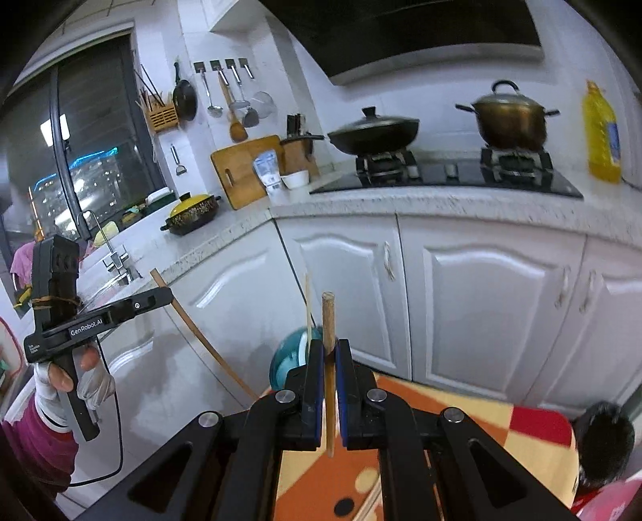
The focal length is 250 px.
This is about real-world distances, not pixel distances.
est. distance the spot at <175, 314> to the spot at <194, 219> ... 18.1 in
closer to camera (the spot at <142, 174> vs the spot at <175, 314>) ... the spot at <175, 314>
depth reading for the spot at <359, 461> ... 12.0 in
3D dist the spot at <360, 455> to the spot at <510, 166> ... 30.2 in
